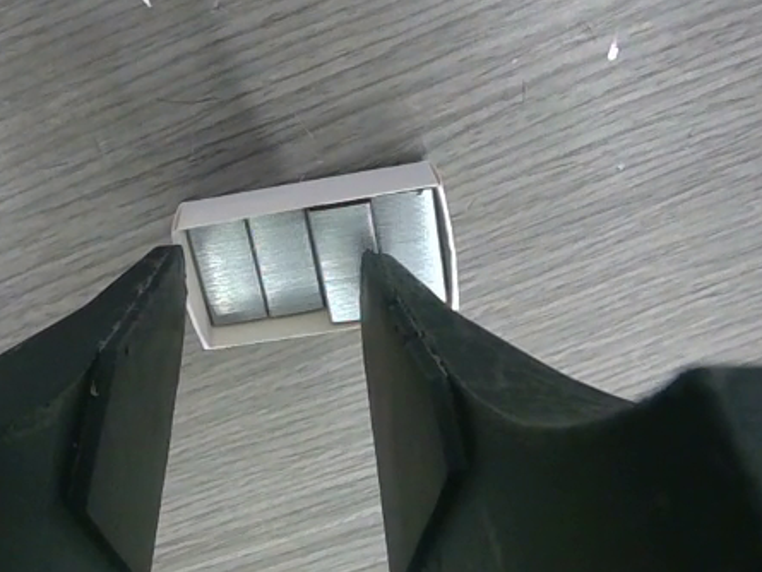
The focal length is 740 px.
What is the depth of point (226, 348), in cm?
17.4
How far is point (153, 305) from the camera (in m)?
0.11
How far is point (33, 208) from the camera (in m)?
0.16
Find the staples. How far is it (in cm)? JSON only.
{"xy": [293, 261], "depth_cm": 15.4}
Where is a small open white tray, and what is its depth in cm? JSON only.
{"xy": [312, 190], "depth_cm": 15.4}
